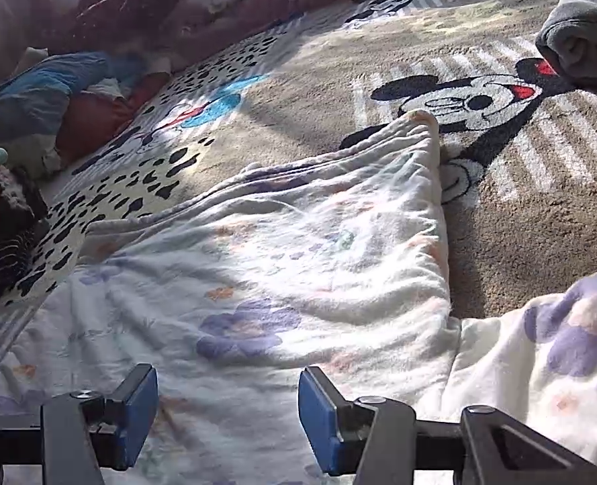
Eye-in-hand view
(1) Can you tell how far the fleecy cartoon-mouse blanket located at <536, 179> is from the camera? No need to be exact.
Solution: approximately 28 centimetres
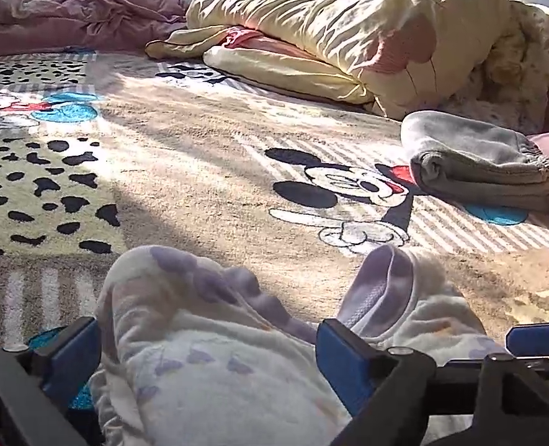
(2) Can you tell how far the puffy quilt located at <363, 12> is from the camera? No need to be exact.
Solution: approximately 88 centimetres
